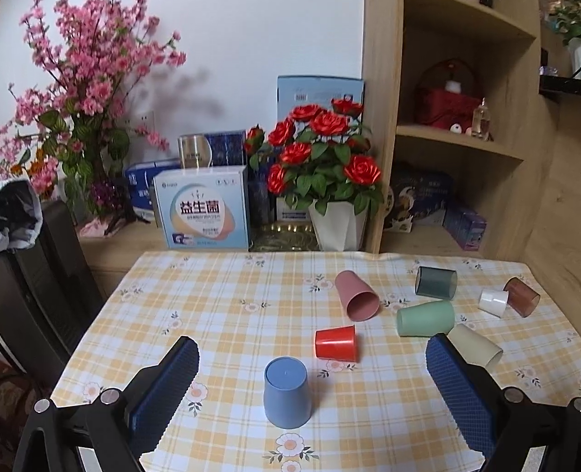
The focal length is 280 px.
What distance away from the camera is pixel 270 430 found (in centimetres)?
33.8

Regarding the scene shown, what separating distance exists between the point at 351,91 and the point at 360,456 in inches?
36.35

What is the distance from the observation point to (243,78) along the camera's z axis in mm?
875

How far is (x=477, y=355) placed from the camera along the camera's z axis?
1.219 feet

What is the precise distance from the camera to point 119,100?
30.65 inches

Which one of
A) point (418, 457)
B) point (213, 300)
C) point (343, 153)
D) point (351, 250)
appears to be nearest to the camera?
point (418, 457)

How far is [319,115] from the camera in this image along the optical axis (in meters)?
0.556

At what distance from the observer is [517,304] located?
1.711 feet

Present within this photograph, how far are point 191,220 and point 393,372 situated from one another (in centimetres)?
67.7

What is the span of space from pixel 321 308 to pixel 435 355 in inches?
19.44

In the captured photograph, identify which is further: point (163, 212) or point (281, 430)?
point (163, 212)

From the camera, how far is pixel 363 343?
0.488 metres

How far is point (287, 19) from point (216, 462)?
1158mm

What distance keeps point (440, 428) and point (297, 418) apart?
0.227 metres

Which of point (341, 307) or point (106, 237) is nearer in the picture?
point (341, 307)

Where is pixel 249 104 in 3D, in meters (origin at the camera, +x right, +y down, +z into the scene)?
(-0.150, -0.465, 0.919)

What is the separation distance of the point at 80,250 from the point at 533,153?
1.411 metres

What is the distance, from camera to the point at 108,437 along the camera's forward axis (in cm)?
4.7

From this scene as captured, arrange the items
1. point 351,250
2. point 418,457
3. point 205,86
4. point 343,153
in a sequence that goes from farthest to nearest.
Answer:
point 205,86 > point 351,250 > point 343,153 > point 418,457

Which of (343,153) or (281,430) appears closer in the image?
(281,430)

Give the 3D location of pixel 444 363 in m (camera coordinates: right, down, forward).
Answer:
(0.058, 0.048, 0.088)

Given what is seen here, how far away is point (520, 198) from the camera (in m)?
0.625

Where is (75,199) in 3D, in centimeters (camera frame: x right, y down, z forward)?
(-90.7, -16.9, 92.9)
